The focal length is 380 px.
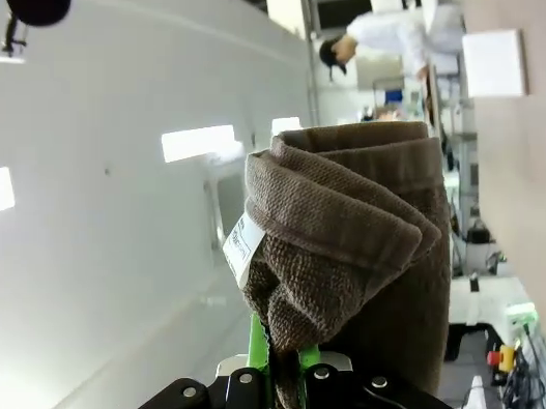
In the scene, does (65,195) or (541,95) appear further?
(65,195)

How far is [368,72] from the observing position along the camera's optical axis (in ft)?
16.17

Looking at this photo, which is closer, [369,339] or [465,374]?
[369,339]

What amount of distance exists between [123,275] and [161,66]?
1.42 meters

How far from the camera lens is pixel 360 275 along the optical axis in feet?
0.35

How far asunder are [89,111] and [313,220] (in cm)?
208.0

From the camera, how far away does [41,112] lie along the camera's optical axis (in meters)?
1.57

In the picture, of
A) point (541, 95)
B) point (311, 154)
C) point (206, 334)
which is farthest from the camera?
point (206, 334)

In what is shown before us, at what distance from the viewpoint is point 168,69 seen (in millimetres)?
2486

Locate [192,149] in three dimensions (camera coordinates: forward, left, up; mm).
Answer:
(2754, 600, 411)

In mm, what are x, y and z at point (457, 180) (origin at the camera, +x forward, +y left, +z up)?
(2118, -1124, 152)

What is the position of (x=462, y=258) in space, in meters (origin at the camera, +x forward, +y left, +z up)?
(2.388, -1.321, -0.366)

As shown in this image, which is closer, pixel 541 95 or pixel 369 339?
pixel 369 339

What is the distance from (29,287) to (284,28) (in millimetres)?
4272

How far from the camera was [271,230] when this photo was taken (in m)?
0.11

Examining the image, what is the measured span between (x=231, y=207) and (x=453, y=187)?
183.9cm

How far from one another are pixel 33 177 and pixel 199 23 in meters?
1.97

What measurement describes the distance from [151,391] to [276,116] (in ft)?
10.27

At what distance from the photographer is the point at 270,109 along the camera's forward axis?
4104 mm

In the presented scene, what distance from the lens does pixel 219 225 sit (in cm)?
305.9

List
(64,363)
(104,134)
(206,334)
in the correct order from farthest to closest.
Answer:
(206,334), (104,134), (64,363)

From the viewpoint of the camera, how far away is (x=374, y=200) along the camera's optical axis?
109mm

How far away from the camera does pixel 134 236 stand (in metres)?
2.16
